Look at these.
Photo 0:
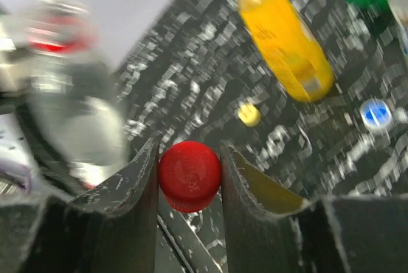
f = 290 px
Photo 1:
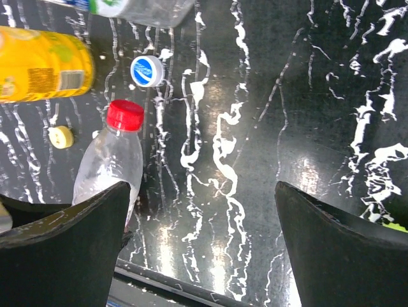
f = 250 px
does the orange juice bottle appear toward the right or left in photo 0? right
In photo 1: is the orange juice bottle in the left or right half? left
